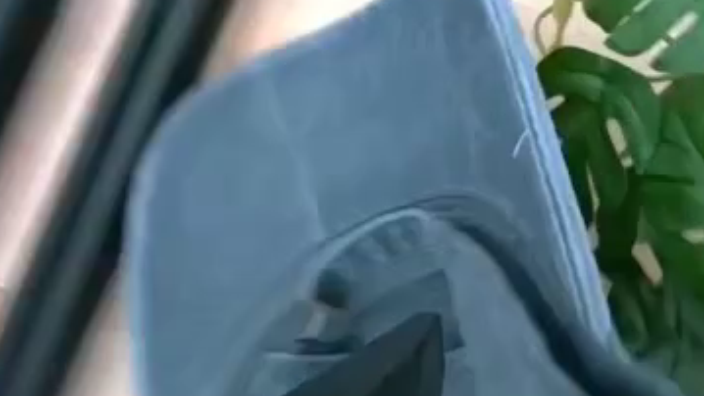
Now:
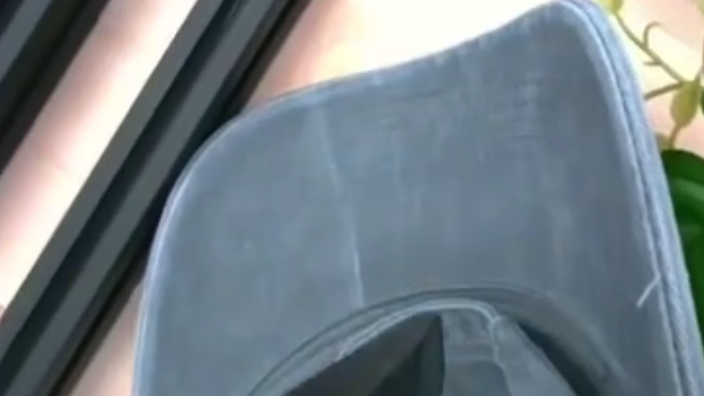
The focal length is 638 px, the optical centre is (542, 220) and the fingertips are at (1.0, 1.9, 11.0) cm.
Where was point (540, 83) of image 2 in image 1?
[443, 12]
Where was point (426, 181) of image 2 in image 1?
[363, 118]
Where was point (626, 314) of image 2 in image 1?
[517, 174]
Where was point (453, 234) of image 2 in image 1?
[392, 156]
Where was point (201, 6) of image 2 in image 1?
out of view
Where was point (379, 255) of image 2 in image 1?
[328, 191]
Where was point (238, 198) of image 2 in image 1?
[202, 166]
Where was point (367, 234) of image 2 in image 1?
[316, 174]
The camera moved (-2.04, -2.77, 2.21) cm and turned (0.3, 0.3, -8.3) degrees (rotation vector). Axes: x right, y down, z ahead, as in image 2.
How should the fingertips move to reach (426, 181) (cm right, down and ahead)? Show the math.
Same point in image 1: (363, 118)
Lens distortion: small
Without the rotation = (363, 118) rotated by (-0.3, -0.3, 8.3) degrees = (376, 96)
Parallax in y = 96 - 181 = -85 px
Pixels from centre = 96 - 220 = -124 px
Depth = (focal length * move down - pixels from centre * move ahead) / parallax = (638 * (-2.77) - (-124) * 2.21) / (-85) = (-1767.26 - (-274.04)) / (-85) = -1493.22 / (-85) = 17.6 cm
Right of the camera = (x - centre x) * depth / focal length = (426 - 542) * 17.6 / 638 = -3.2 cm
Down from the camera = (y - centre y) * depth / focal length = (181 - 220) * 17.6 / 638 = -1.1 cm
Offset = (right, down, depth) - fingertips = (-3.2, -1.1, 17.6) - (1.0, 1.9, 11.0) = (-4.2, -3.0, 6.6) cm
Is that point where the fingertips would close? no
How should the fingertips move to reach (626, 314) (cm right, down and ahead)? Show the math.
Same point in image 1: (517, 174)
Lens distortion: small
Without the rotation = (517, 174) rotated by (-0.3, -0.3, 8.3) degrees = (520, 174)
Parallax in y = 174 - 314 = -140 px
Pixels from centre = 174 - 220 = -46 px
Depth = (focal length * move down - pixels from centre * move ahead) / parallax = (638 * (-2.77) - (-46) * 2.21) / (-140) = (-1767.26 - (-101.66)) / (-140) = -1665.6 / (-140) = 11.9 cm
Right of the camera = (x - centre x) * depth / focal length = (626 - 542) * 11.9 / 638 = 1.6 cm
Down from the camera = (y - centre y) * depth / focal length = (314 - 220) * 11.9 / 638 = 1.8 cm
Offset = (right, down, depth) - fingertips = (1.6, 1.8, 11.9) - (1.0, 1.9, 11.0) = (0.6, -0.1, 0.9) cm
Is that point where the fingertips would close? maybe
